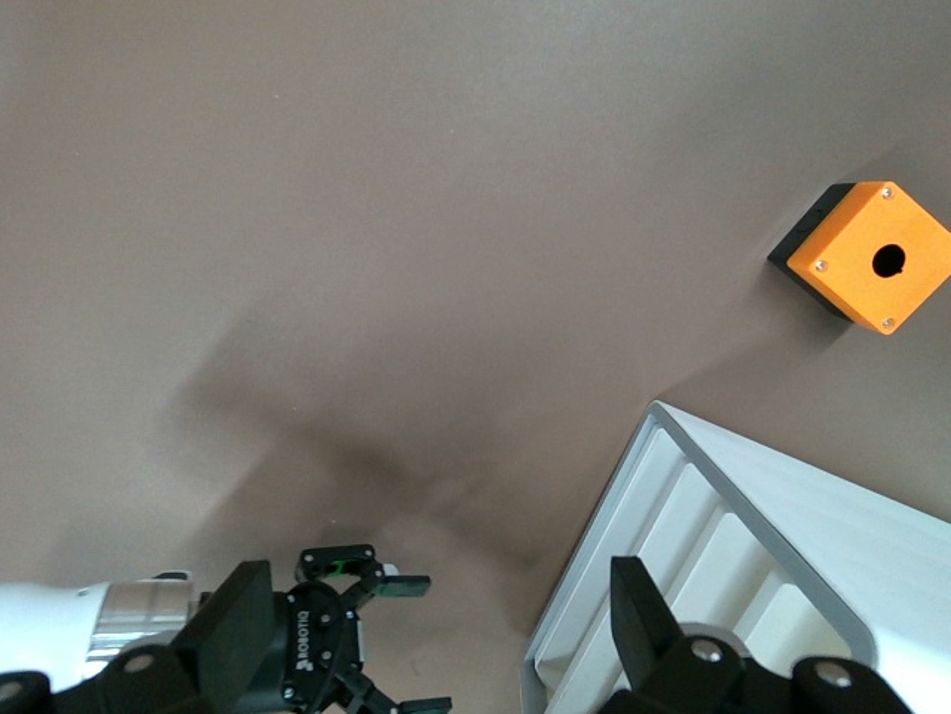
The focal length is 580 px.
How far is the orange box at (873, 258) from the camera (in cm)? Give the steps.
Physical size ≈ 10.0 cm
Edges: (813, 204), (923, 303)
Size in pixels = √((923 - 813)² + (303 - 204)²) = 148 px
Depth = focal length · physical size / size in pixels = 580 · 10.0 / 148 = 39.2 cm
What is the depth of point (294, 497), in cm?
50.8
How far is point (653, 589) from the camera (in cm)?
12.8
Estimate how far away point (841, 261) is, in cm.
37.7
